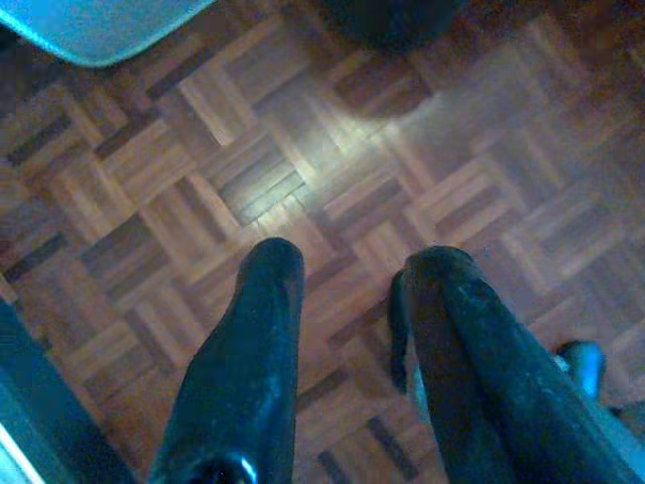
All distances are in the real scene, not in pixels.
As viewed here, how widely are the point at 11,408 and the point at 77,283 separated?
0.20 meters

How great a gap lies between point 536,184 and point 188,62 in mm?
581

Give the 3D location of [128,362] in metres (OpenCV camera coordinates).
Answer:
(-0.326, 0.204, 0.669)

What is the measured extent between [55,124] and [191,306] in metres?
0.37

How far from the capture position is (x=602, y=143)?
62.8 centimetres

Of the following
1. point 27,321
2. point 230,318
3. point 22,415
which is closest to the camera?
point 230,318

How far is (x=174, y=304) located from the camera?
663 millimetres

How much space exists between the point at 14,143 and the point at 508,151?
79.3cm

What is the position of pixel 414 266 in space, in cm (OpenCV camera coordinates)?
(2.1, 0.7, 9.7)

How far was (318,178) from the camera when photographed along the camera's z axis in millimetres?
650

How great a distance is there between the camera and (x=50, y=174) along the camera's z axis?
66.1 cm

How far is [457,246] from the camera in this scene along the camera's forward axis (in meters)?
0.65

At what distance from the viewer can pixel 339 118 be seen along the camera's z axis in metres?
0.65

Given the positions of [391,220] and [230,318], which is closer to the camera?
[230,318]

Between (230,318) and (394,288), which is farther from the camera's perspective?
(394,288)

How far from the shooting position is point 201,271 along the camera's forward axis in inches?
26.00

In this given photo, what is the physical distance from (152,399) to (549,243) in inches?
27.10

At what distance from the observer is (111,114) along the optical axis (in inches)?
25.69

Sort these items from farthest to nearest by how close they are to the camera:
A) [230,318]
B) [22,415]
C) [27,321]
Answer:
[27,321] > [22,415] > [230,318]

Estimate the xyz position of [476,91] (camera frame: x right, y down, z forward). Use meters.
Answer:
(0.234, -0.231, 0.637)

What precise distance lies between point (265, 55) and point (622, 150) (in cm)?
57.3

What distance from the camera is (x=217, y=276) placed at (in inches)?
25.97
